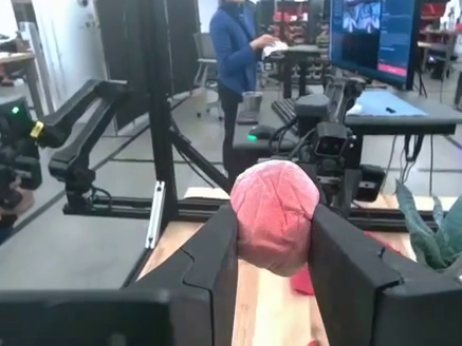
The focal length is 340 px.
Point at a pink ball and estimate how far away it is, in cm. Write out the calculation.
Pixel: (274, 217)
Edge pixels: (260, 267), (282, 160)
Apparent span = √((282 − 260)² + (267 − 160)²) = 109 px
True span ≈ 3.4 cm
Distance = focal length × true span ÷ apparent span = 340 × 3.4 ÷ 109 = 10.6 cm
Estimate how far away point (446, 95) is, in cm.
487.7
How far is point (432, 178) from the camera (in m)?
2.924
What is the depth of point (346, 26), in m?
1.308
